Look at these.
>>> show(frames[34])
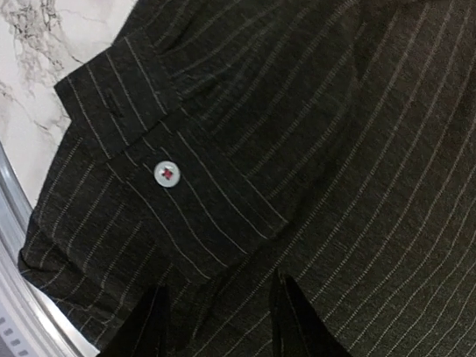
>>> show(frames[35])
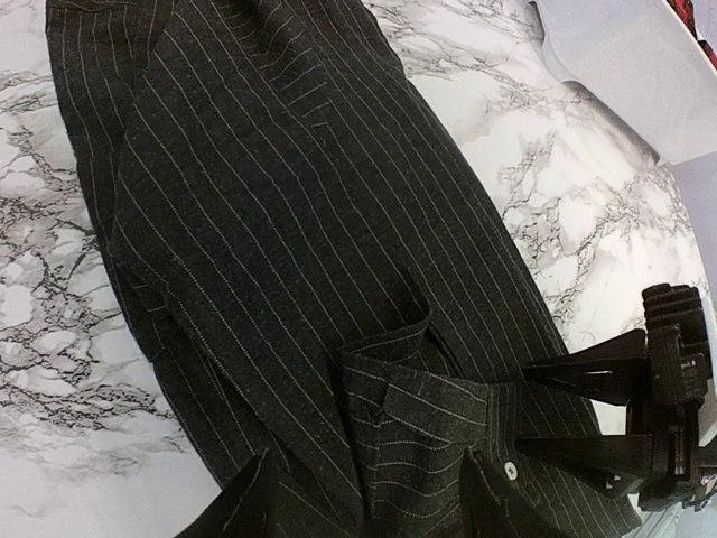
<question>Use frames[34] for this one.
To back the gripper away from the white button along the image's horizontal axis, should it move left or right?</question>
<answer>Right</answer>
